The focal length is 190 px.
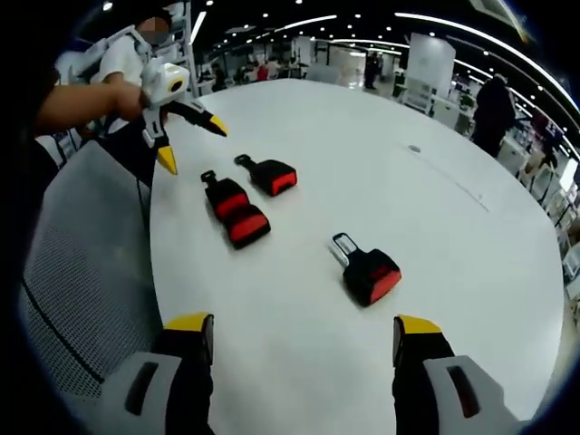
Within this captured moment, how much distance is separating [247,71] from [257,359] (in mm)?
5451

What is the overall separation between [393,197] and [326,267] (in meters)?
0.179

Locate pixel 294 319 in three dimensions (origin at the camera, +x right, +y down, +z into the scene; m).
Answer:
(-0.002, 0.095, 0.178)

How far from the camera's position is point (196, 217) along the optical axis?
27.3 cm

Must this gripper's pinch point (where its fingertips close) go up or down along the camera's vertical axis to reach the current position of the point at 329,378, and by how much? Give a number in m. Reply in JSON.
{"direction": "down", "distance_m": 0.081}

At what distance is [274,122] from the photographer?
1.708 ft

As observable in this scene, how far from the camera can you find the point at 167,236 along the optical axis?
0.250 metres

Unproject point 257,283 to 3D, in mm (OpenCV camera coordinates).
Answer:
(-43, 64, 205)

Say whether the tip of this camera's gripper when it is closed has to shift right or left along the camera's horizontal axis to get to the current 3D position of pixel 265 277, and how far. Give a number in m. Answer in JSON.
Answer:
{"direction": "left", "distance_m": 0.039}

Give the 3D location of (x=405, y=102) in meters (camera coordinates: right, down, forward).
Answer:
(1.672, -1.882, 2.169)

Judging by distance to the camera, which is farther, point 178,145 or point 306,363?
point 178,145

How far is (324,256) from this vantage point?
0.227 metres

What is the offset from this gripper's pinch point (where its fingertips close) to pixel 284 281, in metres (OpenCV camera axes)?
(-0.018, 0.000, 0.081)

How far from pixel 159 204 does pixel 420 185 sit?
1.664 feet

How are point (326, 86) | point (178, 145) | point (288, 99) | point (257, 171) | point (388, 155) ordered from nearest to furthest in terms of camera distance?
point (257, 171), point (388, 155), point (178, 145), point (288, 99), point (326, 86)

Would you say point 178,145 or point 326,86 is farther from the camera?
point 326,86

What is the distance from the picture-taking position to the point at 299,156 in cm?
37.8

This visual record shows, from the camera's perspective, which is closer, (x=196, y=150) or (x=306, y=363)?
(x=306, y=363)

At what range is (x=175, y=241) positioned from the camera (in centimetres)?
24.4

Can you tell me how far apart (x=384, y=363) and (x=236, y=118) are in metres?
0.743

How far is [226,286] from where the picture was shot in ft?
0.661

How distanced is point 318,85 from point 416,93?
6.949 ft

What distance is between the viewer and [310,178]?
0.324 metres

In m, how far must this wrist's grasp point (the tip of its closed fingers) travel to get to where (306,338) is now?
0.063

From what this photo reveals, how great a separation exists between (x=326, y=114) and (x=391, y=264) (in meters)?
0.572

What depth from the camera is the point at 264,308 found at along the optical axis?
0.610 ft

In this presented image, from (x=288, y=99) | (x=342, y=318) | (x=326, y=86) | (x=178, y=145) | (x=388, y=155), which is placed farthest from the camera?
(x=326, y=86)
